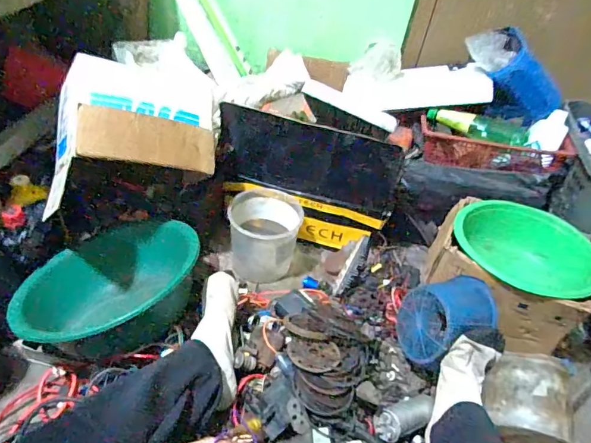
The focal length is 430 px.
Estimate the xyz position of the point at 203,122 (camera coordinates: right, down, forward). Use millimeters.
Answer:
(-190, -202, 867)

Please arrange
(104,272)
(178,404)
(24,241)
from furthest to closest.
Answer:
1. (104,272)
2. (24,241)
3. (178,404)

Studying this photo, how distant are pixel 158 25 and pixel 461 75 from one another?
832 millimetres

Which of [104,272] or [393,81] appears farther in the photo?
[393,81]

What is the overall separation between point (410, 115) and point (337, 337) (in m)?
0.589

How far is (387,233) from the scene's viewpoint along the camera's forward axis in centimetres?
106.6

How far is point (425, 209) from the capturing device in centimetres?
110.8

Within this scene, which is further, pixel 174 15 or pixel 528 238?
pixel 174 15

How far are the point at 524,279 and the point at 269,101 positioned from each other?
73.4cm

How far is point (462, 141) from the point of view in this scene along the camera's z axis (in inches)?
42.14

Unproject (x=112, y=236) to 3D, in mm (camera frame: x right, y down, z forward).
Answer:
(-399, 34, 901)

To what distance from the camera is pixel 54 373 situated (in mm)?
737

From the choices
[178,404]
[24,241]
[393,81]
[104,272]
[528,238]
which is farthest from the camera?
[393,81]

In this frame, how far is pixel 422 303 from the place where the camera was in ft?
2.716

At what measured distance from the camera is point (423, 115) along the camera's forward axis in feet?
3.513

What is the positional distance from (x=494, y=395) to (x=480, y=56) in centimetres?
72.5

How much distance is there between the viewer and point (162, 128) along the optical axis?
79.7 centimetres

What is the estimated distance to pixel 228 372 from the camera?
70.4cm

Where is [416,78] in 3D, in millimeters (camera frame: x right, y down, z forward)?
(295, -355, 1106)

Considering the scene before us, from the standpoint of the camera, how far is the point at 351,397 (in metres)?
0.704

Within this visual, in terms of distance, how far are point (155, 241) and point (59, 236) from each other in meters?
0.195

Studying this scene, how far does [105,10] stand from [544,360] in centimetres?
118.0

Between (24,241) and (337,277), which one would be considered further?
(337,277)
